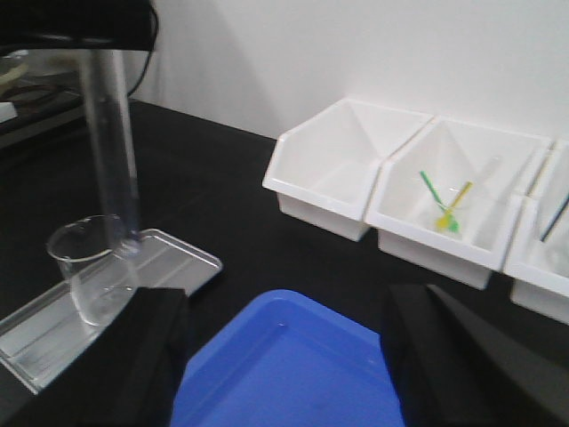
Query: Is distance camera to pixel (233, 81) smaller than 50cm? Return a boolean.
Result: false
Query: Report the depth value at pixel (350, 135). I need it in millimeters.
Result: 742mm
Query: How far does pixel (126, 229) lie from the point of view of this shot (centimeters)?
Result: 44.8cm
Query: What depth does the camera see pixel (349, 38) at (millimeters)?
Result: 693mm
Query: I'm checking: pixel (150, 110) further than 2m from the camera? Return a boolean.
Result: false
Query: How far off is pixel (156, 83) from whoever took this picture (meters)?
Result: 1.016m
